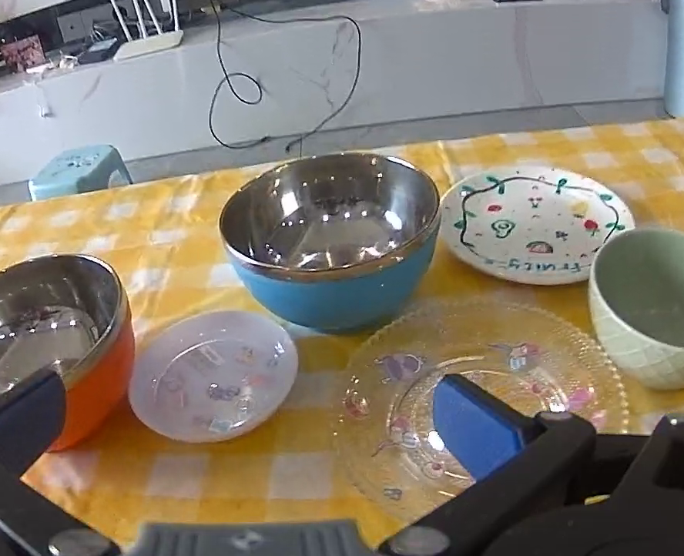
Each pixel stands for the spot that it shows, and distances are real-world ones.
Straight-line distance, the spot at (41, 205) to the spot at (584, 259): 49.7 centimeters.
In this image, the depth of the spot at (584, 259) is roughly 35.4 centimeters.
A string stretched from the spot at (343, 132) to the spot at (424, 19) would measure 36.9 centimeters.
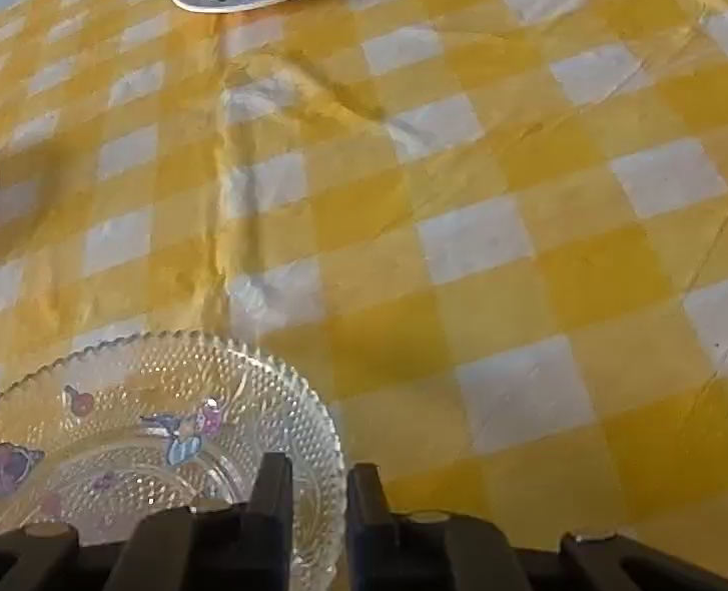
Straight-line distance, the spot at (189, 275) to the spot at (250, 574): 16.8 centimeters.
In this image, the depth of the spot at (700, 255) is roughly 19.0 centimeters.
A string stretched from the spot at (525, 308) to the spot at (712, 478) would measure 6.9 centimeters.
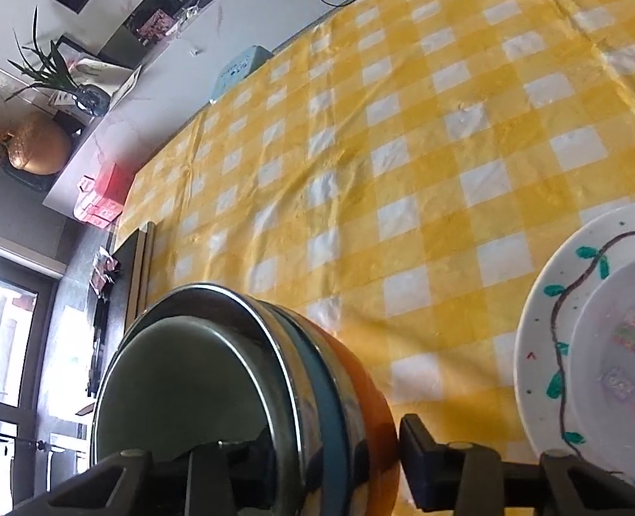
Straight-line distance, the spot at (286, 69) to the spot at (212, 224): 20.1 centimeters.
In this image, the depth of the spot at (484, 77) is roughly 28.9 centimeters.
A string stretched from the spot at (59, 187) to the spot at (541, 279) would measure 235.5 centimeters.
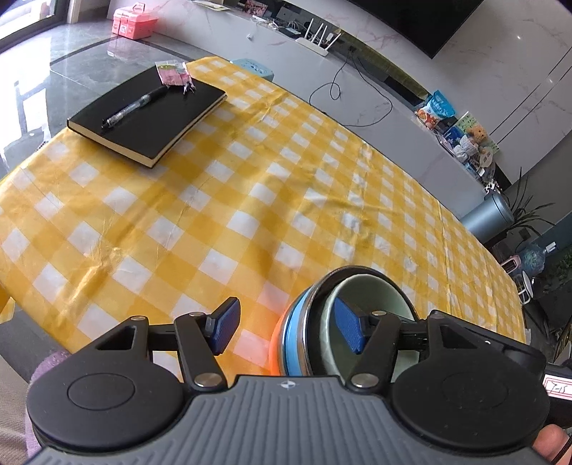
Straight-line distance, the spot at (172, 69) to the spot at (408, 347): 45.4 centimeters.
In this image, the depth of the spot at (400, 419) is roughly 4.4 centimeters.
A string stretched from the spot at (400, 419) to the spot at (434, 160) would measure 171.5 centimeters.
